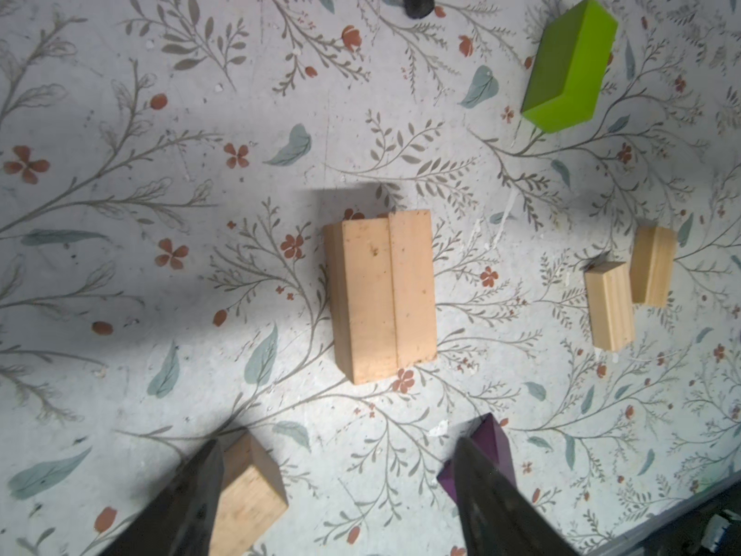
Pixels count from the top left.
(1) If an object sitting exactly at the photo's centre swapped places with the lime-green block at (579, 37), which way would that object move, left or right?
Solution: Right
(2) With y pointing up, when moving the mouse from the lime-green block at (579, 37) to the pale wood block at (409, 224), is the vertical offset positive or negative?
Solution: Negative
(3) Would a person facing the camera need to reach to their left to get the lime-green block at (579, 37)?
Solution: Yes
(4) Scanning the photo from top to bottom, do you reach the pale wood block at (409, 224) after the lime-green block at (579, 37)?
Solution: Yes
